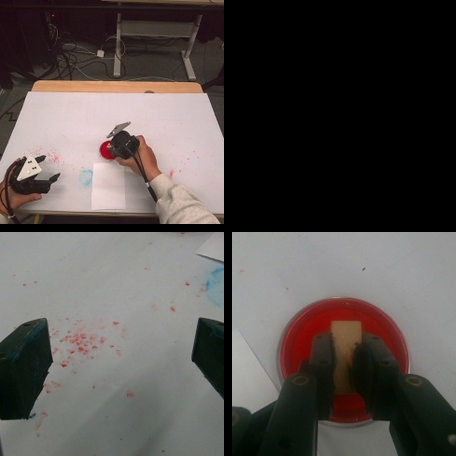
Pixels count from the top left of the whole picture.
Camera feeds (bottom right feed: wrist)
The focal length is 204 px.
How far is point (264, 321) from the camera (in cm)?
14.0
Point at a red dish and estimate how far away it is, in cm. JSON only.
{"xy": [308, 328], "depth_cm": 12.6}
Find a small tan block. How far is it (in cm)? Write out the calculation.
Position in the image: (346, 344)
Edge pixels: (346, 321), (346, 394)
Apparent span = 394 - 321 = 73 px
Actual span ≈ 3.4 cm
Depth = focal length * actual span / apparent span = 204 * 3.4 / 73 = 9.5 cm
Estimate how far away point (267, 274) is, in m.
0.151
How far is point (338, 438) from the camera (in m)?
0.119
